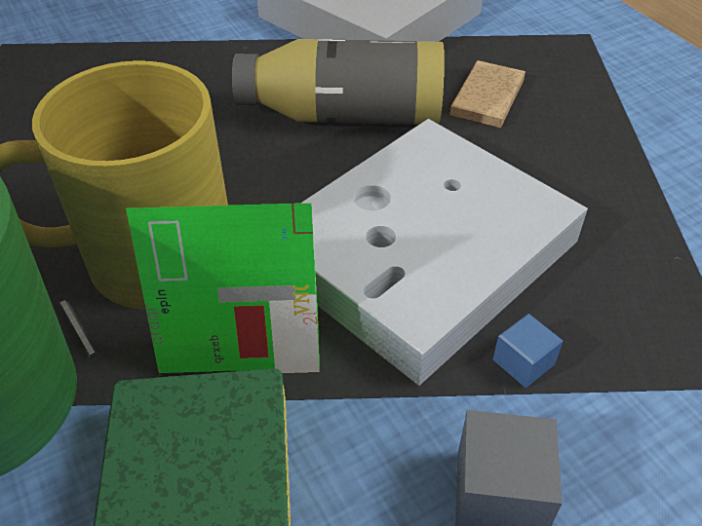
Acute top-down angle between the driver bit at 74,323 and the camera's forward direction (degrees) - 35°
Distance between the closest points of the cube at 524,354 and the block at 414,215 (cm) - 1.5 cm
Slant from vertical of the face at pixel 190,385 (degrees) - 90°
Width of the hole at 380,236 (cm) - 1.5 cm
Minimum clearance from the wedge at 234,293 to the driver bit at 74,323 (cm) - 2.9 cm
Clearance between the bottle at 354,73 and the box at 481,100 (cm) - 0.8 cm
